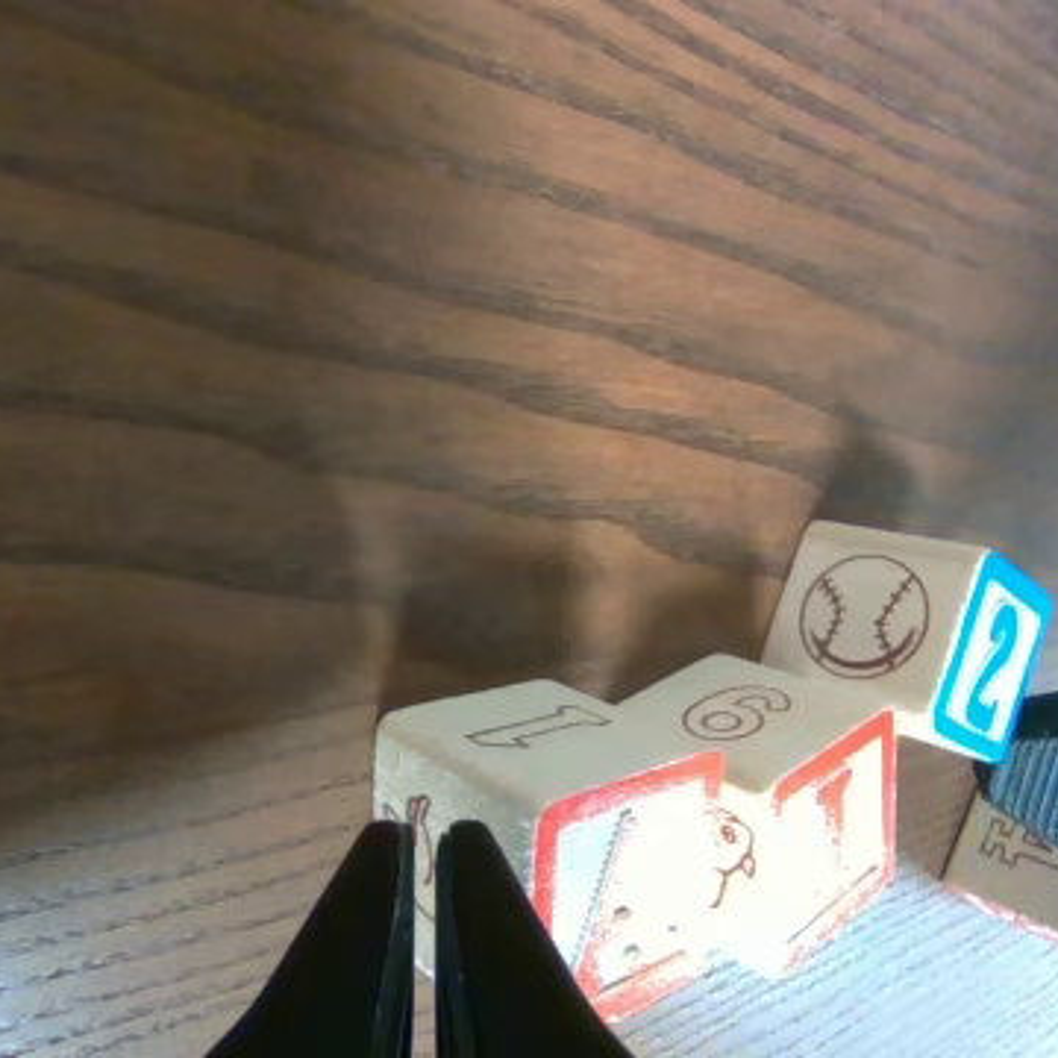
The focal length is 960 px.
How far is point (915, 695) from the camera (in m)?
0.143
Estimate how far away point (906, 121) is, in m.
0.167
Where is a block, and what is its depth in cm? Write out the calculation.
Position in the image: (912, 618)
Edge pixels: (785, 584), (1028, 672)
Span in the image = sqrt((1028 - 785)^2 + (672 - 584)^2) = 258 px
Real span: about 4.1 cm
Distance from the camera = focal length * real span / span in the image = 960 * 4.1 / 258 = 15.3 cm
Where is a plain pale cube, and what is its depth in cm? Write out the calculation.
Position in the image: (794, 862)
Edge pixels: (736, 660), (837, 930)
Span in the image = sqrt((837 - 736)^2 + (930 - 660)^2) = 288 px
Real span: about 4.0 cm
Distance from the camera = focal length * real span / span in the image = 960 * 4.0 / 288 = 13.3 cm
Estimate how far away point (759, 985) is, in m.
0.183
